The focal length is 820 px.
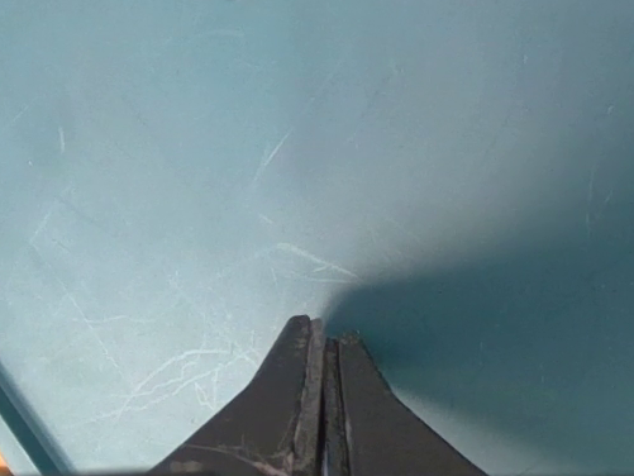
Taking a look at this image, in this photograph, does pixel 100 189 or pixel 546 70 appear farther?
pixel 100 189

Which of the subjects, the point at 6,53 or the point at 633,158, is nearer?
the point at 633,158

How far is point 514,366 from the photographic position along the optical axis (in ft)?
0.484

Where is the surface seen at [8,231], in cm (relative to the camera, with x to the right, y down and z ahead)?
(-7.2, -0.2, 19.2)

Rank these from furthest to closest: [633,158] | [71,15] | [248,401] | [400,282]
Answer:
[71,15]
[400,282]
[633,158]
[248,401]

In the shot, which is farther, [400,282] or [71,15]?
[71,15]

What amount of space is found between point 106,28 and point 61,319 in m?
0.067

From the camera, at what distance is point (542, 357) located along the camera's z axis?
0.145m

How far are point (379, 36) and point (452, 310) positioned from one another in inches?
2.04

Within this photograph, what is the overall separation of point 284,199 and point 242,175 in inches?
0.40

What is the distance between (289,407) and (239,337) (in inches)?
2.82

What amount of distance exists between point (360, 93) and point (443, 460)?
0.268 feet

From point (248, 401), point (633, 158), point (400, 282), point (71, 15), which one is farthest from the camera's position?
point (71, 15)

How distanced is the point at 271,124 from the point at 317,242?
25 millimetres

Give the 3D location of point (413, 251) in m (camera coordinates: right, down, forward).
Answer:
(0.018, 0.003, 0.152)

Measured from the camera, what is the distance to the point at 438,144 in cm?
14.5

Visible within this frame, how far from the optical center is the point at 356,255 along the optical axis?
0.514 ft

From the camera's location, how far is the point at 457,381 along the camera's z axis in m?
0.153

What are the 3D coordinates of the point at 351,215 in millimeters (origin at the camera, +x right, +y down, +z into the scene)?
(7, -4, 156)

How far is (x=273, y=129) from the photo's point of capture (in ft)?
0.522

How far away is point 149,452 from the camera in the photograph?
187 mm

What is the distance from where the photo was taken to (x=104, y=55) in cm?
17.3

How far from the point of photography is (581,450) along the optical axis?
14.5cm
